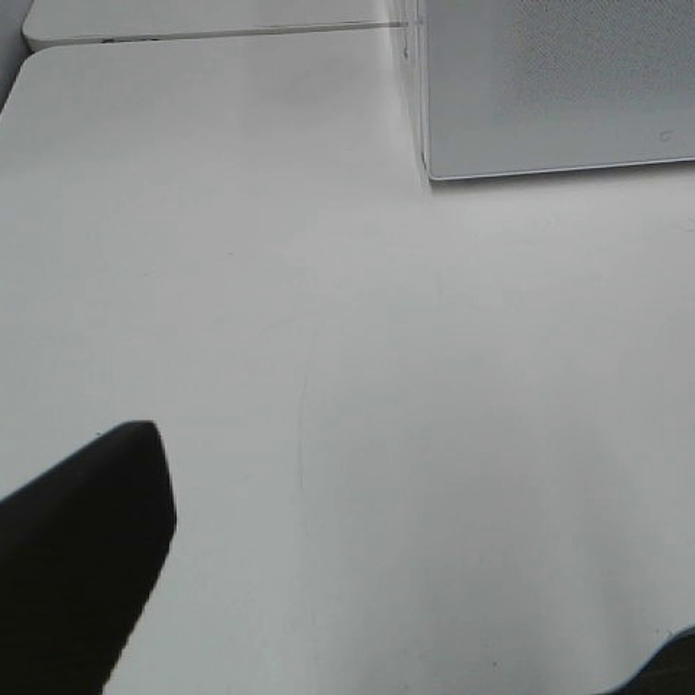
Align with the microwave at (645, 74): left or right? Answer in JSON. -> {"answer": "right"}
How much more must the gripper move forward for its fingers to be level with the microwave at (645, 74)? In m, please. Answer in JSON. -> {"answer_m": 0.400}
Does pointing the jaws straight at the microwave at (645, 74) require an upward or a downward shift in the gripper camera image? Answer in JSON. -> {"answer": "up"}
